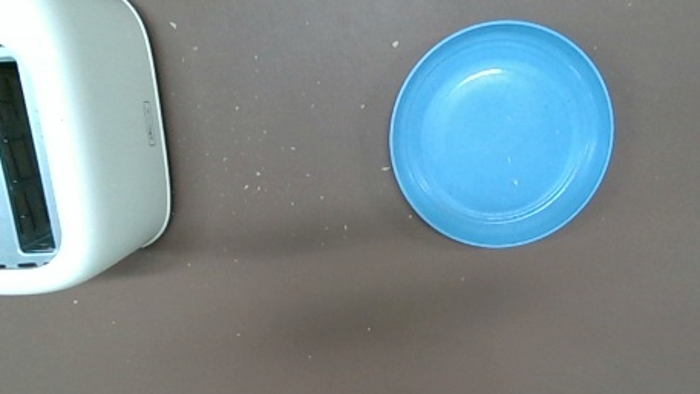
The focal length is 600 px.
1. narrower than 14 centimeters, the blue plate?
no
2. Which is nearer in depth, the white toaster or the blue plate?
the white toaster
